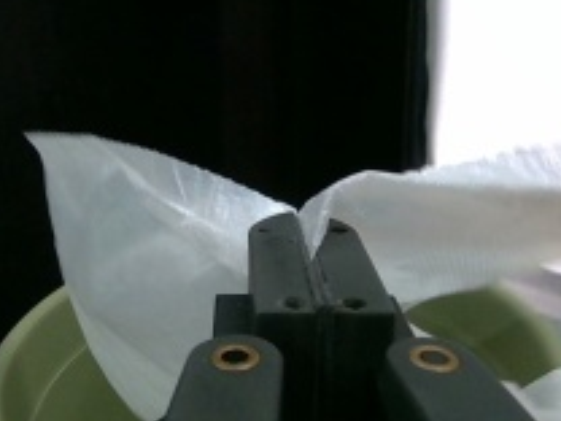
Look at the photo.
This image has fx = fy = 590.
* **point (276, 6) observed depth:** 1.537 meters.
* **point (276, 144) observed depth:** 1.700 meters.
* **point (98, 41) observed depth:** 1.275 meters.
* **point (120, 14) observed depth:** 1.293 meters.
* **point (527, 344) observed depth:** 0.235 meters.
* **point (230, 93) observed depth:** 1.590 meters.
